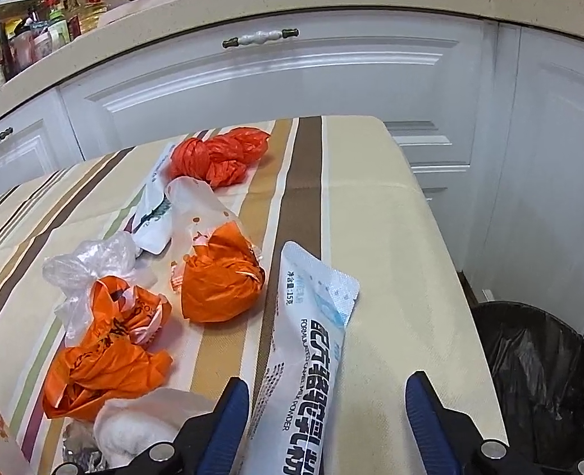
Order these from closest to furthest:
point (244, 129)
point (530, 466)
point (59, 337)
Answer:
point (530, 466) < point (59, 337) < point (244, 129)

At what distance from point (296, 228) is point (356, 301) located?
0.260 feet

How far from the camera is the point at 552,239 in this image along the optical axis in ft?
1.45

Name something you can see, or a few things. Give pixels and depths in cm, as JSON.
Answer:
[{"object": "long white-and-blue milk-powder sachet", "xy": [302, 399], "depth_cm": 11.0}, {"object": "white cabinets", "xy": [300, 84], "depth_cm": 55.8}, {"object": "striped tablecloth", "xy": [378, 236], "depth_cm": 21.7}, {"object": "black-lined round trash bin", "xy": [547, 365], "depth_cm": 38.1}]

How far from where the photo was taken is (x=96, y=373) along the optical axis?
12.5cm

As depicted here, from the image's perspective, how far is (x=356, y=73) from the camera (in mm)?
548

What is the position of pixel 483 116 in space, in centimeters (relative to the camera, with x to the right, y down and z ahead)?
(36.6, -25.8, 58.1)

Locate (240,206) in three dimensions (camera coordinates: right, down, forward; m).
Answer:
(-0.041, -0.026, 0.273)

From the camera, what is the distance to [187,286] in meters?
0.16

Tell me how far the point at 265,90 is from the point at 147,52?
224mm

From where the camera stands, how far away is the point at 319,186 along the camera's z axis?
0.28 meters

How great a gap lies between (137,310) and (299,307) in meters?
0.08

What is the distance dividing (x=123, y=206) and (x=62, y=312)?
0.533ft

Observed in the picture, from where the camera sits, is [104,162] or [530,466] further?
[104,162]

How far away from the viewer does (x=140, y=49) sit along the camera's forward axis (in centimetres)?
49.3

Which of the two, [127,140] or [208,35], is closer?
[208,35]

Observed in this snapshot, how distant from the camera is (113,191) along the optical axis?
36.3 centimetres

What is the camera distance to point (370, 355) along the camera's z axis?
0.481 ft
